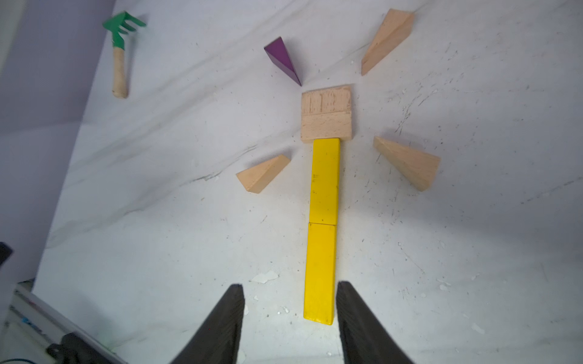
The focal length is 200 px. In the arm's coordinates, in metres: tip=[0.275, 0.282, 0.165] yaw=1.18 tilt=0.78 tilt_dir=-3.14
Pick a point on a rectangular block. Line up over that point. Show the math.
Rectangular block: pixel (320, 258)
Where the gripper would land: (333, 261)
Gap right in the image ≈ -0.014 m
Gap up in the image ≈ 0.002 m
Image right, in the arm's axes = (cos(yaw), sin(yaw)) = (cos(1.18), sin(1.18)) = (0.381, 0.925)
Image up, in the arm's axes = (-sin(yaw), cos(yaw)) = (-0.925, 0.381)
Move = gap right × image right + gap up × image up = -0.014 × (0.381, 0.925) + 0.002 × (-0.925, 0.381) = (-0.007, -0.012) m
Goal = tip + move = (0.275, 0.282) + (-0.007, -0.012) = (0.268, 0.270) m
Length of the move = √((-0.007)² + (-0.012)²) = 0.014 m
Lined up before the move (within 0.02 m)? 0.014 < 0.02, so yes
